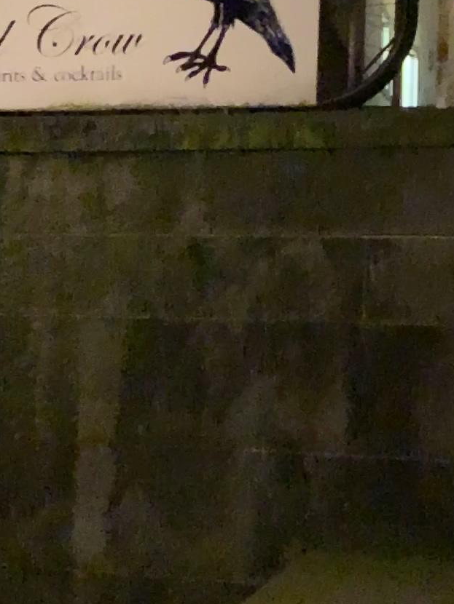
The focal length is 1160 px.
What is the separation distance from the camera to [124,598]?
3.27 metres

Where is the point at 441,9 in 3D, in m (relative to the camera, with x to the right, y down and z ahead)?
(0.59, -0.80, 3.12)

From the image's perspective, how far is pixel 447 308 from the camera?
300cm

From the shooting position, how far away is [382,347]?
3061 millimetres

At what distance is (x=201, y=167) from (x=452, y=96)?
28.2 inches

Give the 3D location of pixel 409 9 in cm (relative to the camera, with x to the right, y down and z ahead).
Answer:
(51, -83, 323)

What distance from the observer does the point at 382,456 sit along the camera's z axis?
10.1 ft

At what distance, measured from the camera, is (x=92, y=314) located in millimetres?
3278

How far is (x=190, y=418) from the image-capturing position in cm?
321

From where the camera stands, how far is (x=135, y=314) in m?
3.25

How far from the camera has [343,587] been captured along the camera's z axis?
106 inches

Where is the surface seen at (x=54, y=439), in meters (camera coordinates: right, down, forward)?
(-0.49, 0.39, 3.32)

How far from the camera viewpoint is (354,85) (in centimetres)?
328
